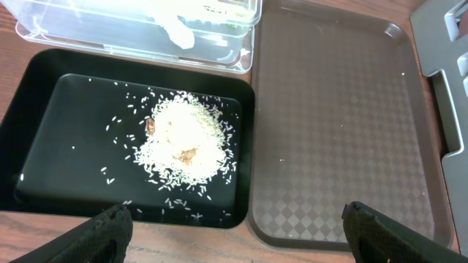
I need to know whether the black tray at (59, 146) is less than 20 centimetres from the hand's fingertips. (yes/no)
no
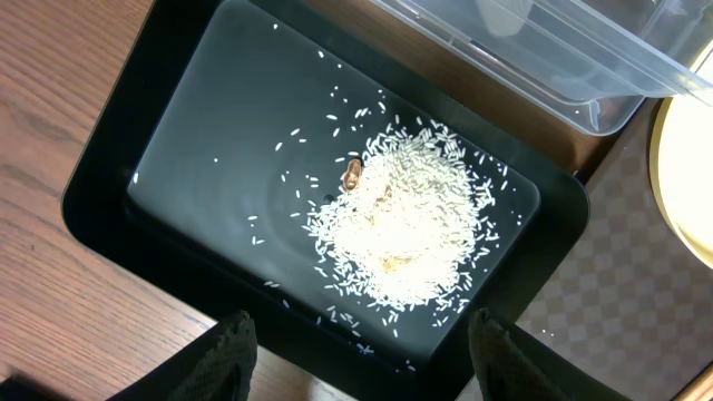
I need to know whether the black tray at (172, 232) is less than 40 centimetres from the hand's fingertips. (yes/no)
yes
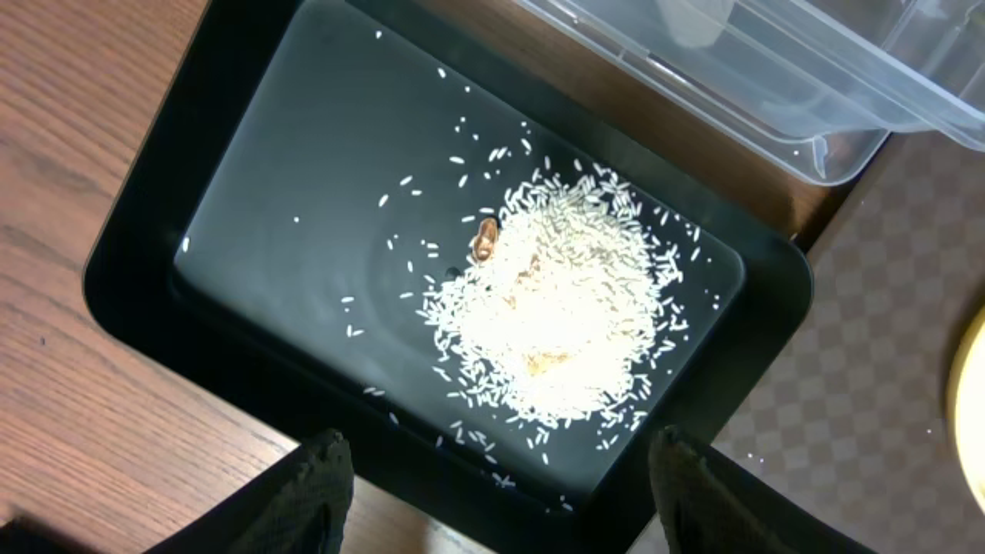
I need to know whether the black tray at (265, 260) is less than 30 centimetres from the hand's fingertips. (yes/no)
yes
